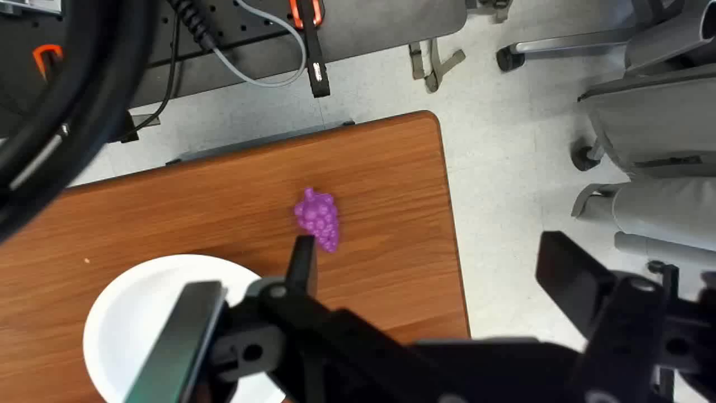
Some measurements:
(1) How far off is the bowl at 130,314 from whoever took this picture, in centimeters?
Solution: 41.8 centimeters.
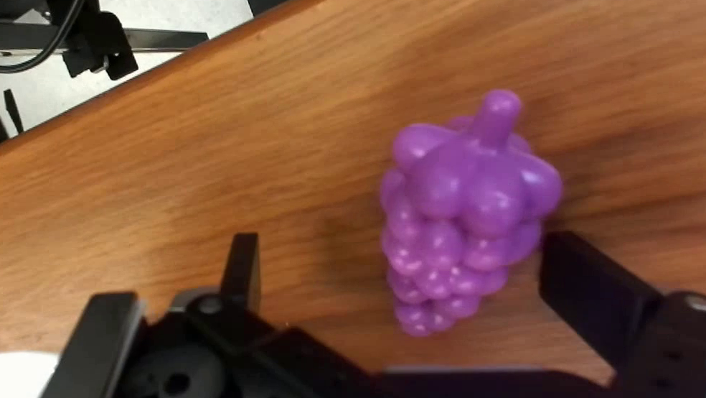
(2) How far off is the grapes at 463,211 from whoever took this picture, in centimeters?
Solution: 13.1 centimeters.
